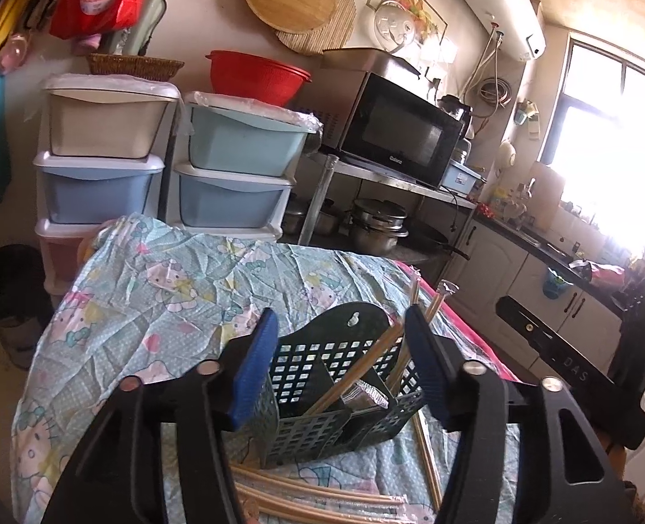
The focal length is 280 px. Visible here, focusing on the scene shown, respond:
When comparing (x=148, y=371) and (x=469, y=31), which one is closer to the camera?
(x=148, y=371)

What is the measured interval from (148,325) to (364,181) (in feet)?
4.071

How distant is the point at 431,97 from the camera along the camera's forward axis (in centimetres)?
128.8

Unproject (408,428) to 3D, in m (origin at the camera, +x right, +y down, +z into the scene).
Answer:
(0.109, 0.219, 0.305)

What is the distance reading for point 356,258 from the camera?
28.17 inches

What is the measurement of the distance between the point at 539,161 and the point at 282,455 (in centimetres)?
228.0

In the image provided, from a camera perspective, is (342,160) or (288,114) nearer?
(288,114)

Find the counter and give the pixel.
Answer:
[542, 245]

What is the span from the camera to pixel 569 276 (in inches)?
41.18

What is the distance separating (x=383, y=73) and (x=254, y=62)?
0.391 metres

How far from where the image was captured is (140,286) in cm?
36.8

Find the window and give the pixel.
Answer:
(619, 149)

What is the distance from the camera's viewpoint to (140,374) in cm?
24.9

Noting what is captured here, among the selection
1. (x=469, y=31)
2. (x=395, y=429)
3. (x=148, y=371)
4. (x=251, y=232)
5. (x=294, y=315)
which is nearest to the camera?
(x=148, y=371)

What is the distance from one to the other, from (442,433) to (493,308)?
1.419 m

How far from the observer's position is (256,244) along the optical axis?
0.613 metres

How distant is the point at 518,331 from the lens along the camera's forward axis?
0.168 meters

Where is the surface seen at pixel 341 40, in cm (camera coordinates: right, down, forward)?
(6.3, -85.7, 83.3)

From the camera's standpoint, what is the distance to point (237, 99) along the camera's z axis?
52.1cm
